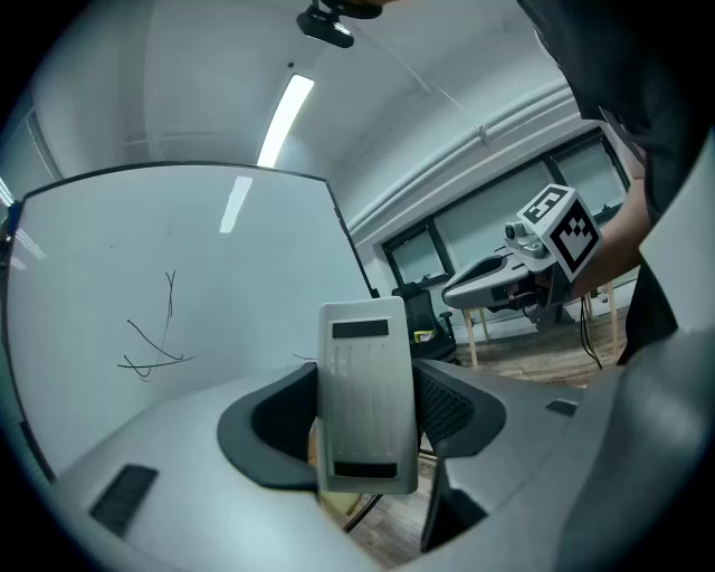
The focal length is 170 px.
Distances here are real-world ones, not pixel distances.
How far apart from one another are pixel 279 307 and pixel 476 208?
2.357 meters

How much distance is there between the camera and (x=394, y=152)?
1775 millimetres

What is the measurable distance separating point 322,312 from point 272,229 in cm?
52.2

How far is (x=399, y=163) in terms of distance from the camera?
5.849 feet

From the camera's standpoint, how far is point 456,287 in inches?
7.44

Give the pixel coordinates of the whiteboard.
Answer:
(191, 278)

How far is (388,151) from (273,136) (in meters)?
1.392

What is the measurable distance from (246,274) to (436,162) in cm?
199.9

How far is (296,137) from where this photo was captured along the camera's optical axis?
62.43 inches

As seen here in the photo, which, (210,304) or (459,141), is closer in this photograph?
(210,304)

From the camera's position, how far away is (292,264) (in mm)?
516

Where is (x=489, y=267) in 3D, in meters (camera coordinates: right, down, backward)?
(0.171, -0.023, -0.190)

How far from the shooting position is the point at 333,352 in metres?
0.084

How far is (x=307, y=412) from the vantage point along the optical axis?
71 mm

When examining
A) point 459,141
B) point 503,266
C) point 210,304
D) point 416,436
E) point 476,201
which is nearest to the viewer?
point 416,436

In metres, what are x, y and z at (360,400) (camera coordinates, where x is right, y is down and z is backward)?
(0.000, 0.058, -0.075)

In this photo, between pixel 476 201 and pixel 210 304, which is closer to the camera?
pixel 210 304

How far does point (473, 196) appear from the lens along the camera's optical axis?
1734 millimetres

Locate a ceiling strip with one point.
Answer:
[286, 117]
